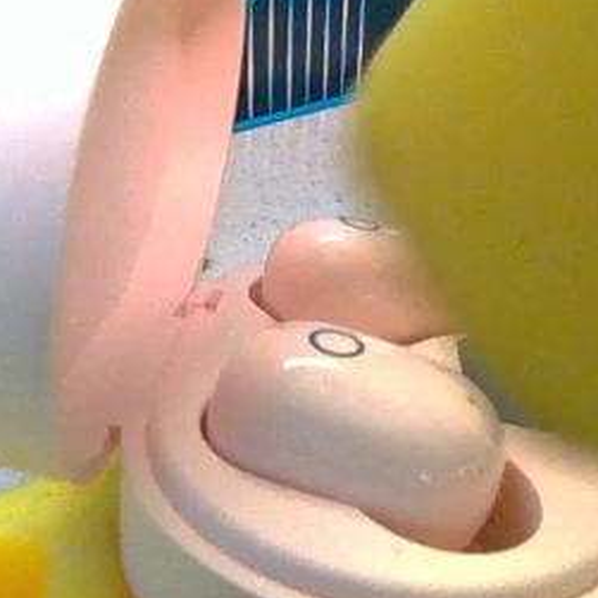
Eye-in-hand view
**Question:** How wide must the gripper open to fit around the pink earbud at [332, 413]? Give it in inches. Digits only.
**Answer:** 0.4

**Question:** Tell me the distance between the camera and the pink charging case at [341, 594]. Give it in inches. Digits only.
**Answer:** 2.0

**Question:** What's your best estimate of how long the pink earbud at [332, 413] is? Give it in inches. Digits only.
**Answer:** 0.8

